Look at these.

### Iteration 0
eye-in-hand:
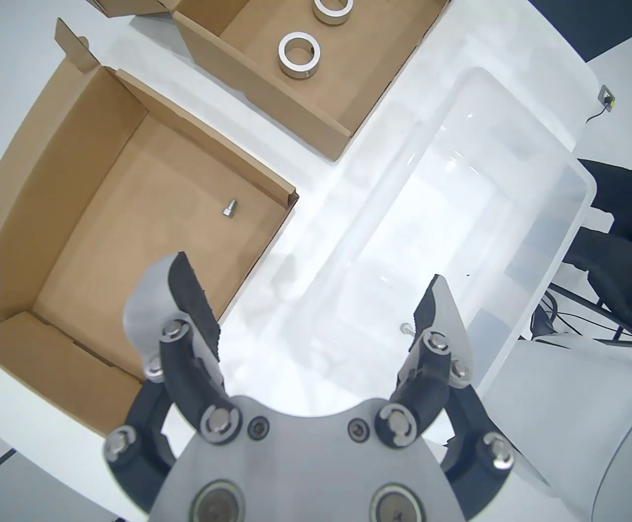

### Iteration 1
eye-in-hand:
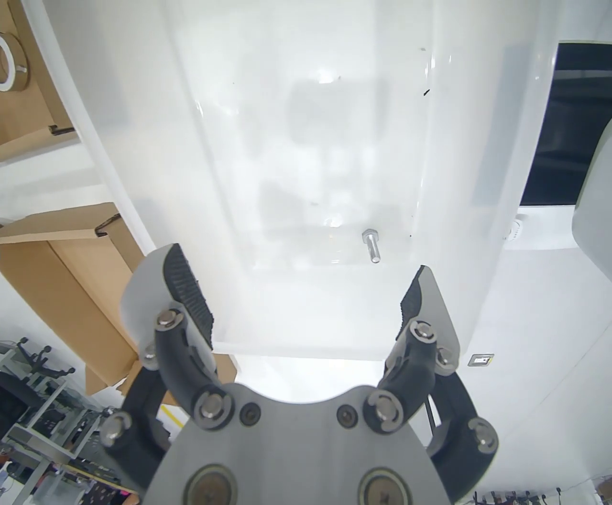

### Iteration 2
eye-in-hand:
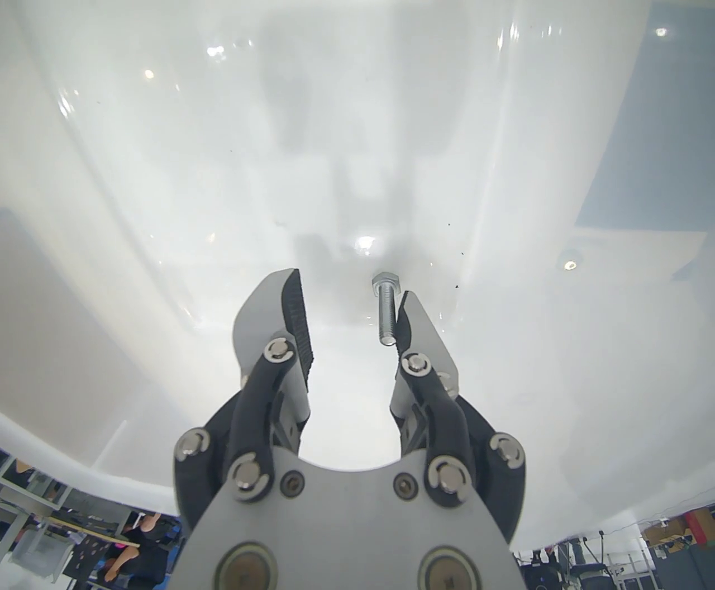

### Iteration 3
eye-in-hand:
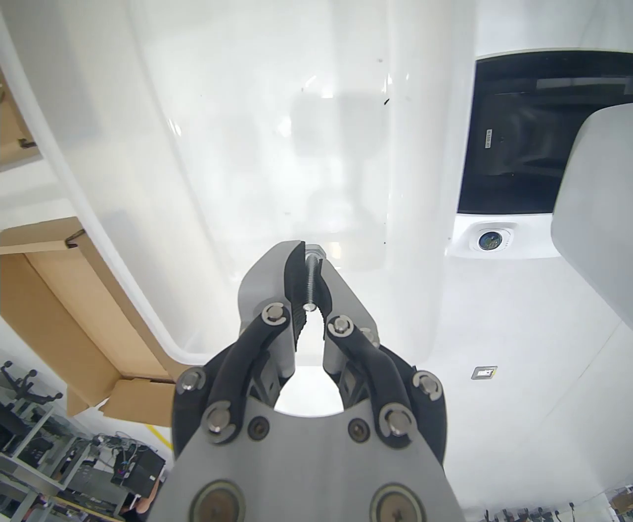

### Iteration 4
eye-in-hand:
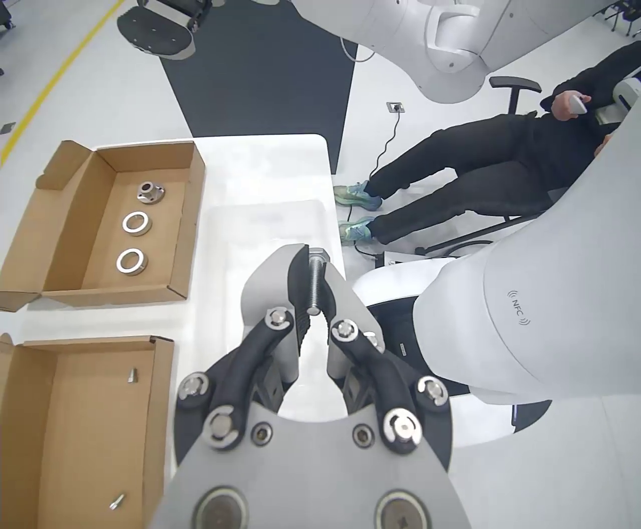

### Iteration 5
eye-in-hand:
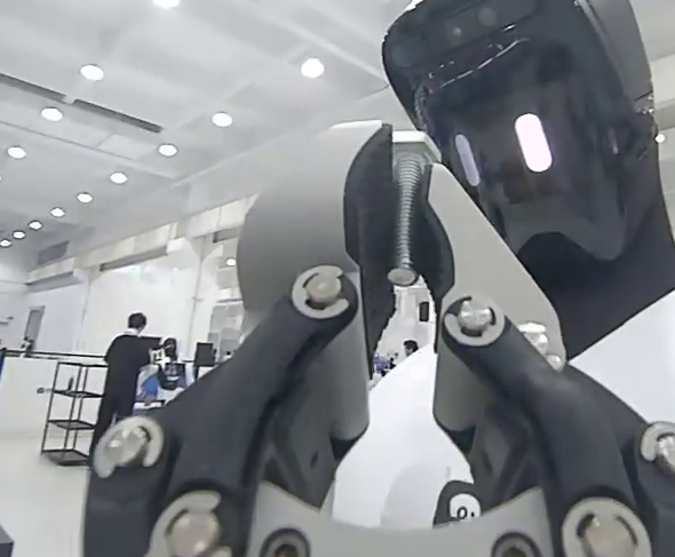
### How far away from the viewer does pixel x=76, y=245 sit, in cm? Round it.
764 centimetres.

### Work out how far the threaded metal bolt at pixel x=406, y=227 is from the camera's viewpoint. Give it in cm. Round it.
12 centimetres.

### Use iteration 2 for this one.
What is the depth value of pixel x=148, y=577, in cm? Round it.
302 centimetres.

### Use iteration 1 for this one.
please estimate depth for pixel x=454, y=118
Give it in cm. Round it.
15 centimetres.

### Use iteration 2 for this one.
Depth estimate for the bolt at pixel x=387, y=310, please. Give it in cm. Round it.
12 centimetres.

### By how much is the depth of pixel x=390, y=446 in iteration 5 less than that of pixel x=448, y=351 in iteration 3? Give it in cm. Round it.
67 centimetres.

